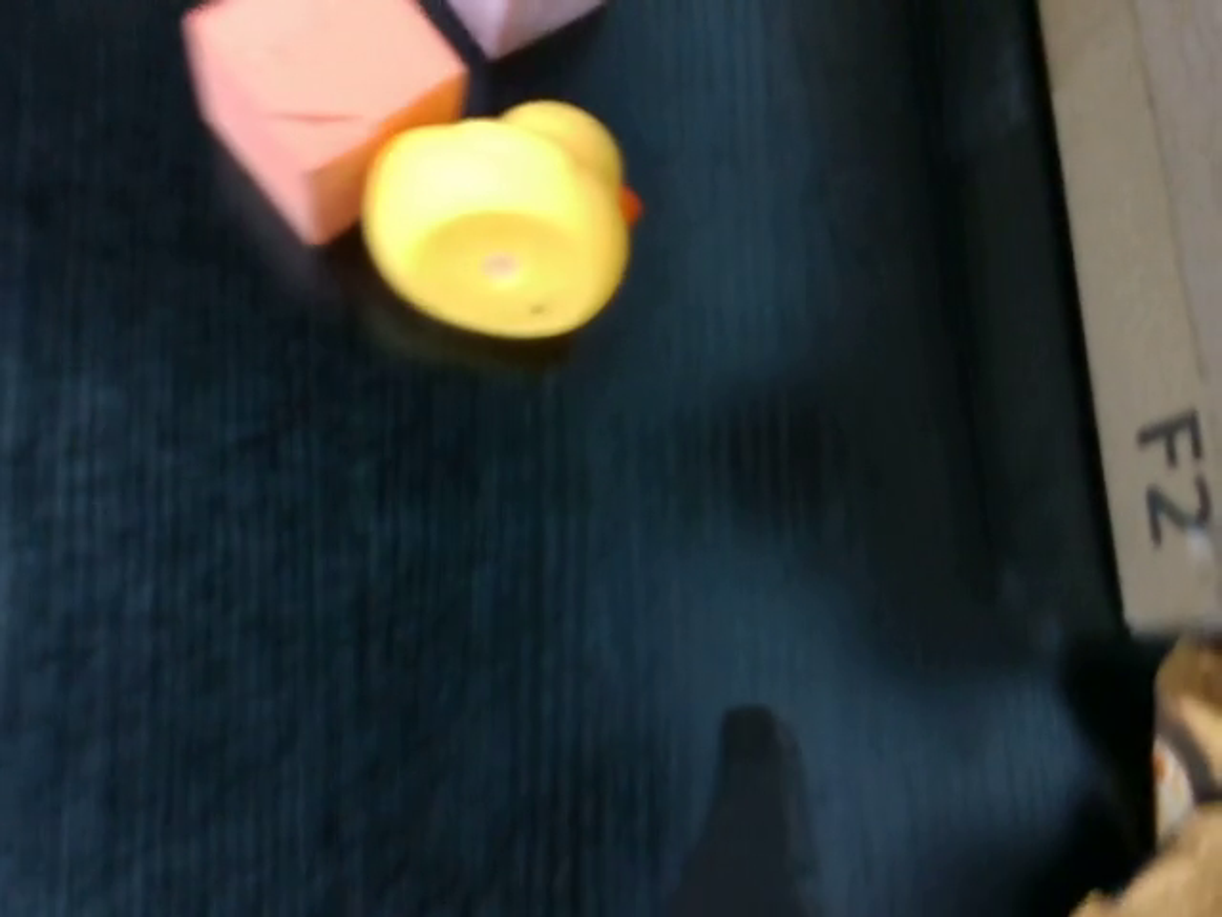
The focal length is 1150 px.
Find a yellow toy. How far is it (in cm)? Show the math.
Location: (501, 230)
Edges: (473, 118), (520, 339)
Size in pixels = sqrt((520 - 473)^2 + (339 - 118)^2) = 226 px
Actual size ≈ 4.6 cm
Distance = focal length * actual size / size in pixels = 1150 * 4.6 / 226 = 23.4 cm
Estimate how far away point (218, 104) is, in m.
0.228
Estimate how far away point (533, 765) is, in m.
0.228
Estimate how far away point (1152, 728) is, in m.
0.262
